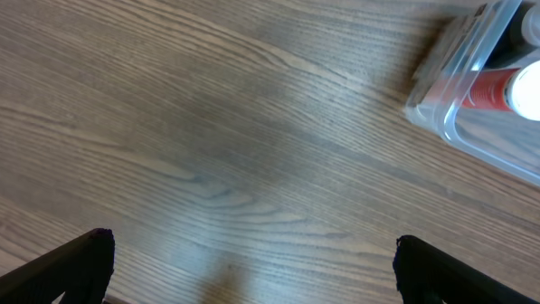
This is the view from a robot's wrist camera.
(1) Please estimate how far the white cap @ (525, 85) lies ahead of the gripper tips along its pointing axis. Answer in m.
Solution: It's 0.090 m.
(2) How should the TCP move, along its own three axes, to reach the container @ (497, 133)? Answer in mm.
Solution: In the end effector's own frame, reaching the container @ (497, 133) takes a move of 253 mm to the right, 53 mm down and 205 mm forward.
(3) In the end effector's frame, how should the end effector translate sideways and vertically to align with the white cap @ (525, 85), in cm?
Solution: Shift 15.3 cm to the right and 2.9 cm up.
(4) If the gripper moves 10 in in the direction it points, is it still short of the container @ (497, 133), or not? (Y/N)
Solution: N.
